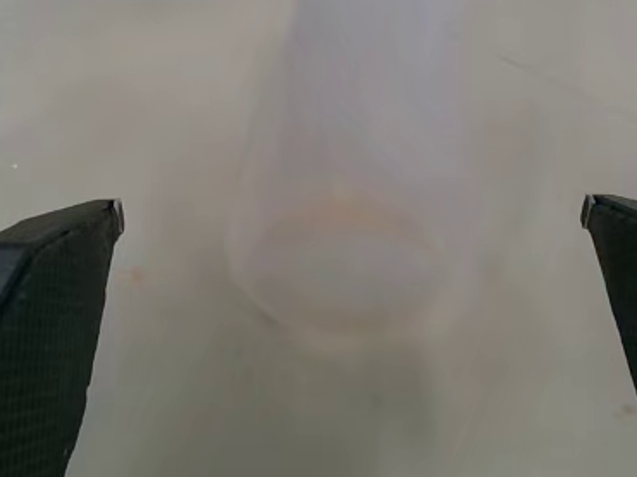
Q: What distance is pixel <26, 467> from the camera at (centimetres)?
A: ~7.1 cm.
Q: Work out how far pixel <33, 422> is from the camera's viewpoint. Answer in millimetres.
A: ~72 mm.
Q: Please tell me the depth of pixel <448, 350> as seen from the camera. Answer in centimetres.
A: ~22.8 cm.
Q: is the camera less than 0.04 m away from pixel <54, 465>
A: Nope.
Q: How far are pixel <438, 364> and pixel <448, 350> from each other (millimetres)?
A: ~7 mm.
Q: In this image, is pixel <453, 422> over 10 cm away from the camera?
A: Yep.
